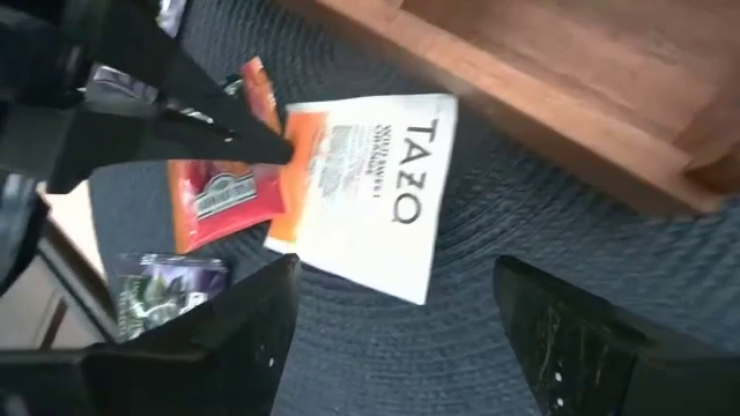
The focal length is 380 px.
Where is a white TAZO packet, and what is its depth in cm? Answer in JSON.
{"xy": [363, 177], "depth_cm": 15.0}
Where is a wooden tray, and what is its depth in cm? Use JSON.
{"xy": [597, 76], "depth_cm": 11.2}
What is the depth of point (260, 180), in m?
0.172
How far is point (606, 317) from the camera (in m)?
0.066
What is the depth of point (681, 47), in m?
0.103
